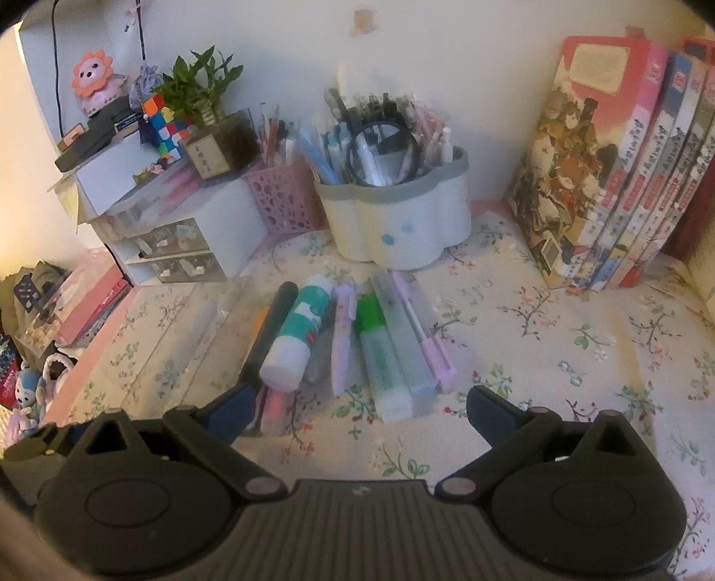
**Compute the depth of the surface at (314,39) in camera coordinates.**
0.286 m

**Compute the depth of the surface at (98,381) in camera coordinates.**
0.313 m

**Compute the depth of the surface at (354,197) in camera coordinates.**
0.280 m

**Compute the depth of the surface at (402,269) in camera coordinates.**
0.312 m

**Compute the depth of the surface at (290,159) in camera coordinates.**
0.350 m

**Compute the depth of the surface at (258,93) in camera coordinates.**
0.346 m

